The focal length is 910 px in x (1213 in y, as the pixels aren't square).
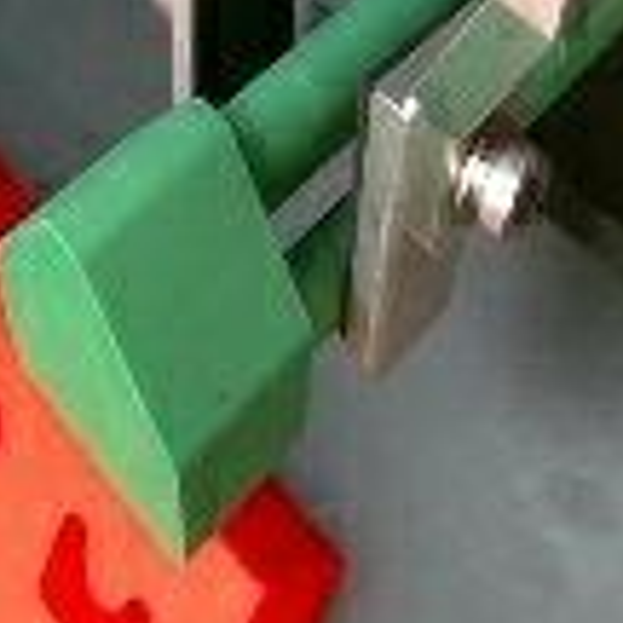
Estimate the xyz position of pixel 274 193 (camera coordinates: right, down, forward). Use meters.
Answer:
(-0.006, -0.013, 0.141)

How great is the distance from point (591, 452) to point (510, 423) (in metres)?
0.023

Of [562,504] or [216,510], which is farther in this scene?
[562,504]

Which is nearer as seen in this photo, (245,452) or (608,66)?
(245,452)

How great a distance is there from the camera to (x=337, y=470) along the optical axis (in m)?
0.290

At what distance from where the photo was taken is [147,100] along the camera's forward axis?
336 mm

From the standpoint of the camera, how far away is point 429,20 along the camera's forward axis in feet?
0.524

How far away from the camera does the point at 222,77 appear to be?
159 millimetres

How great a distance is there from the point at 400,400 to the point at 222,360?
159mm

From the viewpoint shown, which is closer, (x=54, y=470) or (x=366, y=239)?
(x=366, y=239)

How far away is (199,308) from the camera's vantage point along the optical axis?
126 mm

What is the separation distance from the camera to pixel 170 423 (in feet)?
0.397

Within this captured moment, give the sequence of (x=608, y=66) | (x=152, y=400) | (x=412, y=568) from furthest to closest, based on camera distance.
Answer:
(x=412, y=568), (x=608, y=66), (x=152, y=400)

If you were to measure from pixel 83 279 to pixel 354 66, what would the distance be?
5.6 centimetres

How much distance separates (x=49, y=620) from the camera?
11.15 inches

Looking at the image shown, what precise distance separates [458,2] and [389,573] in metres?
0.154

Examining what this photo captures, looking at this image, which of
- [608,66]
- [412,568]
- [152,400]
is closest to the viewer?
[152,400]

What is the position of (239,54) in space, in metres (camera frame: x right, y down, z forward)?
(-0.013, -0.033, 0.160)

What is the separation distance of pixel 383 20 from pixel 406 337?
40 mm

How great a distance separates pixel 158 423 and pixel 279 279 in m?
0.025

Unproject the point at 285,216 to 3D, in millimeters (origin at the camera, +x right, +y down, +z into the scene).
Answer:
(-9, -23, 304)

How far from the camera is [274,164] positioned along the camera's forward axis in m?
0.140

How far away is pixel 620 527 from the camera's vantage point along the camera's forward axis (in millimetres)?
247
